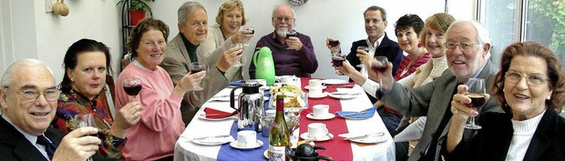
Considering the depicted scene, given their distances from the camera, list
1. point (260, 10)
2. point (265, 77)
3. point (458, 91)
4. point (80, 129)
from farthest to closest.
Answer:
1. point (260, 10)
2. point (265, 77)
3. point (458, 91)
4. point (80, 129)

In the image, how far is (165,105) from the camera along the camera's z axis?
257 cm

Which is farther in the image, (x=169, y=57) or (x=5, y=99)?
(x=169, y=57)

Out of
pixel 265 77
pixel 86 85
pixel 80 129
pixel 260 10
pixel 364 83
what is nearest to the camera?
pixel 80 129

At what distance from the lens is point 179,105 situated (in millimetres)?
2627

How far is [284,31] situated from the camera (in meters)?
4.82

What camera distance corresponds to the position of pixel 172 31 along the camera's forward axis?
5.56 meters

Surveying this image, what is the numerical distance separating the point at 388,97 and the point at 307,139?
615 millimetres

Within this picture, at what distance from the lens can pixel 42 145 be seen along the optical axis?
177 centimetres

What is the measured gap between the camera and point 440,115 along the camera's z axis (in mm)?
2410

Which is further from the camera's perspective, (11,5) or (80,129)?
(11,5)

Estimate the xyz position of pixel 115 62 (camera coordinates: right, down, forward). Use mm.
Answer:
(-1637, -178, 5180)

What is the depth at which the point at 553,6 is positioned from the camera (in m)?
3.17

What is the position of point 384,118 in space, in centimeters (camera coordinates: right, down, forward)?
(73, 28, 381)

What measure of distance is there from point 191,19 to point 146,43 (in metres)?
1.01

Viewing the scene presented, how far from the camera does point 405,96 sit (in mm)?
2654

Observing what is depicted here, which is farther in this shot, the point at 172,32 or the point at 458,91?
the point at 172,32

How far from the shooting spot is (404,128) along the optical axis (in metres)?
3.29

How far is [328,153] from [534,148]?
2.34ft

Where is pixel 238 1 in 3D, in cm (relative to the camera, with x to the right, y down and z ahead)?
(-41, -73, 491)

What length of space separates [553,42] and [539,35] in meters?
0.33

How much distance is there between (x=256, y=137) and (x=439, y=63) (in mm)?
1346

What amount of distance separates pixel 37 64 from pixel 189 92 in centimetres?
153
